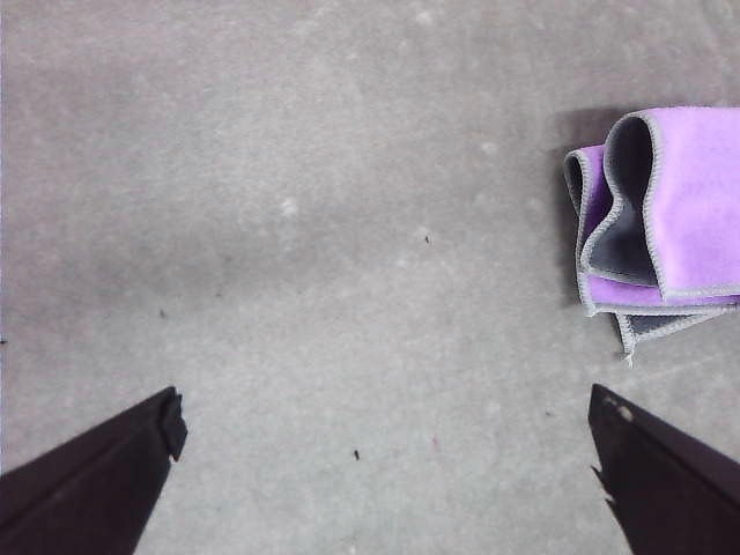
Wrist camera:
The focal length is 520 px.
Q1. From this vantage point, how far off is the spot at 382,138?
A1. 12.1 in

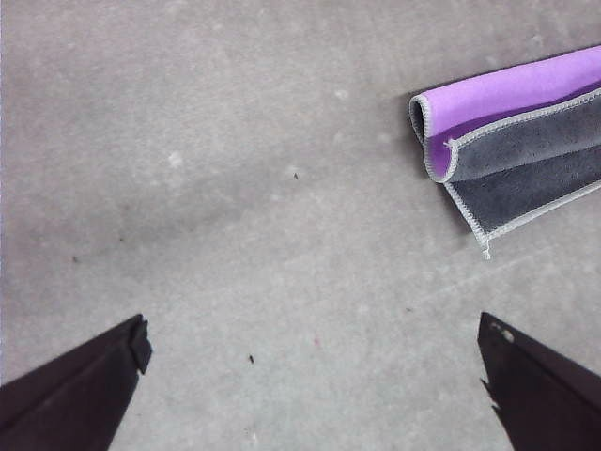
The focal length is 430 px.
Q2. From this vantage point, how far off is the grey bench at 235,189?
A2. 11.3 in

